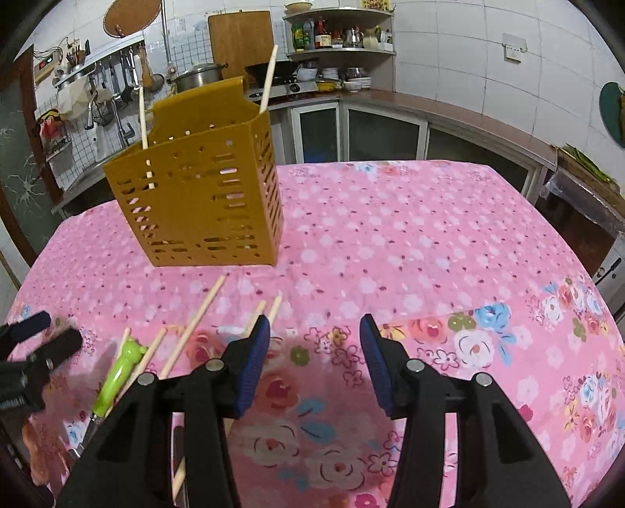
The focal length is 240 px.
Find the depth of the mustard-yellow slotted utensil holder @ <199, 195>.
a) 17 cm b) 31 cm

a

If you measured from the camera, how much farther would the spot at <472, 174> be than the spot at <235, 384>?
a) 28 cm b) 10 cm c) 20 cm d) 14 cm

a

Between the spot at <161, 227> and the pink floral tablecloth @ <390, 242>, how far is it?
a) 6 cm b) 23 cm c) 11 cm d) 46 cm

b

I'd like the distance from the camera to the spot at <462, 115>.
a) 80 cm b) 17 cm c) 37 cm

a

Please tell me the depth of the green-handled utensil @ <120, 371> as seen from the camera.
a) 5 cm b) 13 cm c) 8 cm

b

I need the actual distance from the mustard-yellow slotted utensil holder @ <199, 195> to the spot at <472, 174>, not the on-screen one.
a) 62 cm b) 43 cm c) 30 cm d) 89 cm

b

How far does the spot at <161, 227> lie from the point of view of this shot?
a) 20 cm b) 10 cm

a

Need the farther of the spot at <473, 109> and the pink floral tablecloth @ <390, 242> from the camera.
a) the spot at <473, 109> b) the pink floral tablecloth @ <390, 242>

a

